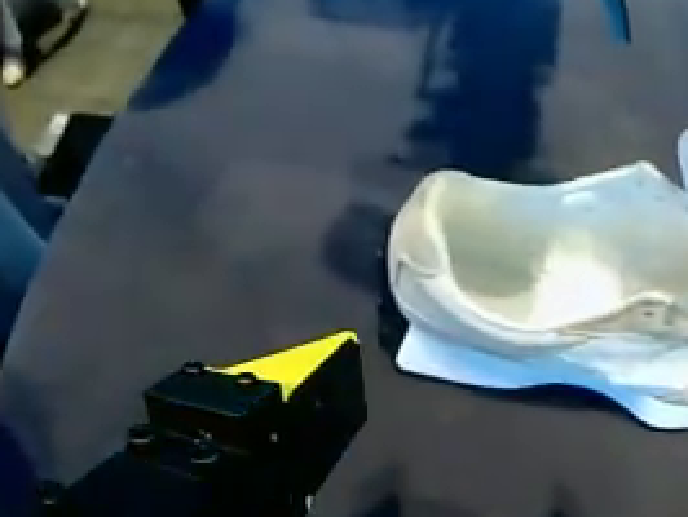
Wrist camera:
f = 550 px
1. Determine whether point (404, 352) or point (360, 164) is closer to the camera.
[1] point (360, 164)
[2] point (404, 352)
[2]
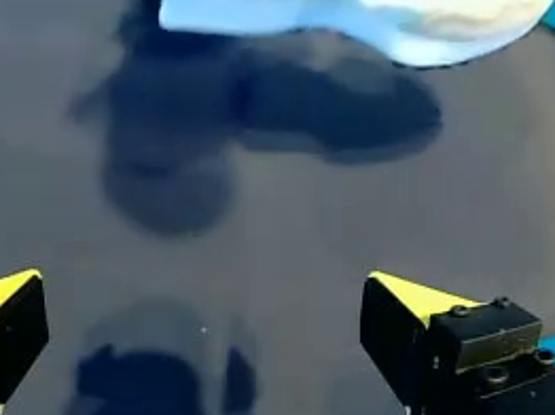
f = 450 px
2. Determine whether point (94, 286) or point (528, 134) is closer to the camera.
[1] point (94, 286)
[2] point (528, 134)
[1]
